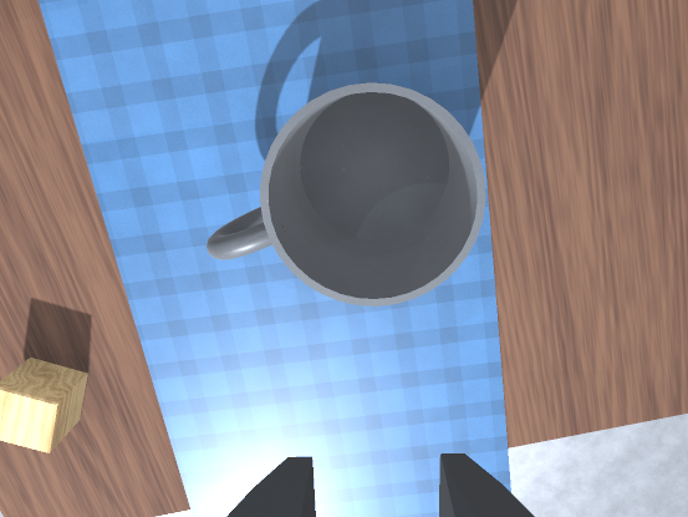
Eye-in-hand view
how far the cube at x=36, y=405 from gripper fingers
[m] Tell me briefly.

My estimate: 0.254 m.

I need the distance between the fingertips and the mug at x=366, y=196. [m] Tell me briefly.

0.190 m in a straight line.

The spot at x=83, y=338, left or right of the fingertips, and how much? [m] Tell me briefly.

Close to 0.164 m left.

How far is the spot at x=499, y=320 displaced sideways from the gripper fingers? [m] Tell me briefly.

0.071 m right, approximately.

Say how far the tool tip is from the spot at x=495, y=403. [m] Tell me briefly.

approx 0.228 m

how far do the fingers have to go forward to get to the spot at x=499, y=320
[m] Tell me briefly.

0.194 m from the fingertips.

